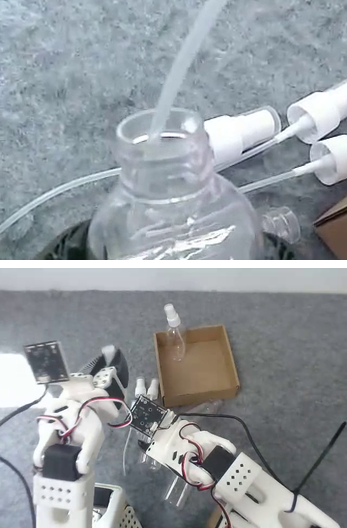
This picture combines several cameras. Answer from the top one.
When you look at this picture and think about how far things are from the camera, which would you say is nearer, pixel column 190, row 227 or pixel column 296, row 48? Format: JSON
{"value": "pixel column 190, row 227"}
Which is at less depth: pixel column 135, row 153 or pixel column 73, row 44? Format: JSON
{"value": "pixel column 135, row 153"}
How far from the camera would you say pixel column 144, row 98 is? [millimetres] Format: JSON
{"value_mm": 252}
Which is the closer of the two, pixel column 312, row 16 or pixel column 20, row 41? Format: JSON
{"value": "pixel column 20, row 41"}
